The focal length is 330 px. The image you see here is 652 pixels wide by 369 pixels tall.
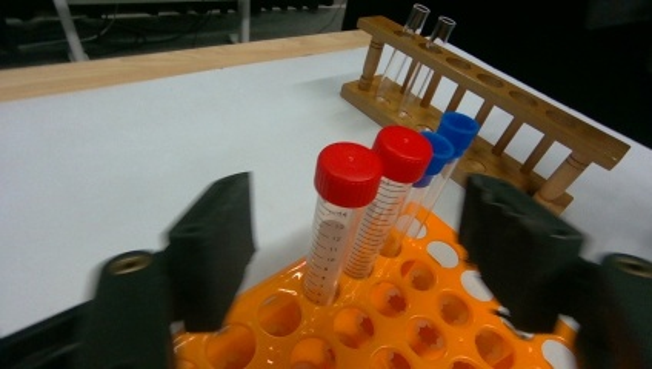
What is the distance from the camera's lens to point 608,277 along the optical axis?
0.06 meters

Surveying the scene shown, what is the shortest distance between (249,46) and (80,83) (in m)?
0.22

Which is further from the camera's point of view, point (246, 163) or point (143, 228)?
point (246, 163)

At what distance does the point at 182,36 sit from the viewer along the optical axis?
177.4cm

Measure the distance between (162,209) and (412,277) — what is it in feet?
0.55

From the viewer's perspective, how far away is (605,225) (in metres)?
0.30

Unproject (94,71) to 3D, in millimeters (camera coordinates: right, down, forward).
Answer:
(-252, -124, 361)

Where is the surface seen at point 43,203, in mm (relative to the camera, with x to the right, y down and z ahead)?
(-180, 12, 211)

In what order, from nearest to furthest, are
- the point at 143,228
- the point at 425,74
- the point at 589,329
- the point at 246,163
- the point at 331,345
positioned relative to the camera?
the point at 589,329, the point at 331,345, the point at 143,228, the point at 246,163, the point at 425,74

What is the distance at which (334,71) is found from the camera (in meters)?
0.42

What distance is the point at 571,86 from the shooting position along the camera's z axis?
33.97 inches

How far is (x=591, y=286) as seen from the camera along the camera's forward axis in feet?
0.21

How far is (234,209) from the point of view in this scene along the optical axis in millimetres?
82

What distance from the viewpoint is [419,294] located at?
156mm

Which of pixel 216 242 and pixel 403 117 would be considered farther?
pixel 403 117

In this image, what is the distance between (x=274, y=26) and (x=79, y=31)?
40.94 inches

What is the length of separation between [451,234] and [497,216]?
11.2 centimetres
